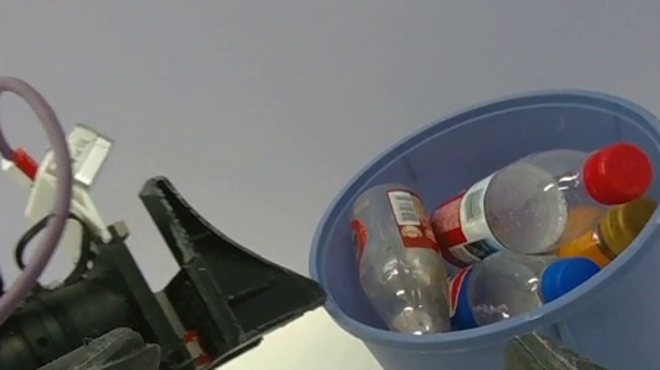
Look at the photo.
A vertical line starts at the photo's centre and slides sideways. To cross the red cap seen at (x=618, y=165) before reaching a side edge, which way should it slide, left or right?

Right

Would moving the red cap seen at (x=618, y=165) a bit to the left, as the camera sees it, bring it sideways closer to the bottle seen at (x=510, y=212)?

Yes

